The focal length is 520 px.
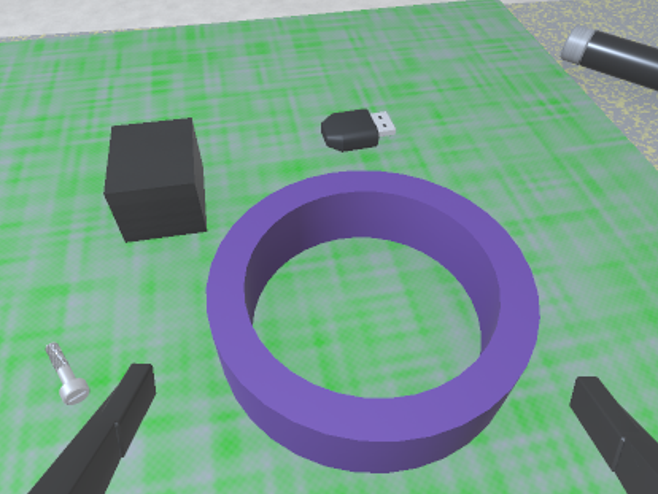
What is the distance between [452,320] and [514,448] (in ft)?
0.146

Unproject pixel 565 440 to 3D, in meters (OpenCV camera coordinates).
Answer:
(0.068, 0.056, 0.147)

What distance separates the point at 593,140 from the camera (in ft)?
0.779

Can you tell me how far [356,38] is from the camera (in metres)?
0.297

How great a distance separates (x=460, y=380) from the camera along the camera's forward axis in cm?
13.3

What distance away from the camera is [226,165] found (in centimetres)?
22.4

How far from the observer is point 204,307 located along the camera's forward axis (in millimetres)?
176

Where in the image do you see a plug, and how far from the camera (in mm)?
(355, 129), 226 mm

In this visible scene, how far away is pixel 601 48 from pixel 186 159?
0.215 meters

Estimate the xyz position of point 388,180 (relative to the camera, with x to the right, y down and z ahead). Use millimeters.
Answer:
(21, -24, 183)

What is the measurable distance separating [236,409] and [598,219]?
15.6 centimetres

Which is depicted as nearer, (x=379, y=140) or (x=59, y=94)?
(x=379, y=140)

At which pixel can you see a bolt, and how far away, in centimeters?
[65,375], 15.3 centimeters

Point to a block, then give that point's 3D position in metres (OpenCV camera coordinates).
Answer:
(156, 180), at (-0.060, -0.023, 0.180)

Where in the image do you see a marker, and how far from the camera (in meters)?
(649, 67), 0.254 meters

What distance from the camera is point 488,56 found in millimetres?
285

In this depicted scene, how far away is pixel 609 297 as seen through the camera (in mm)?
180

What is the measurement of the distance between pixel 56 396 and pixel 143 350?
1.09 inches

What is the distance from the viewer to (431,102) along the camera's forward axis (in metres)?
0.256
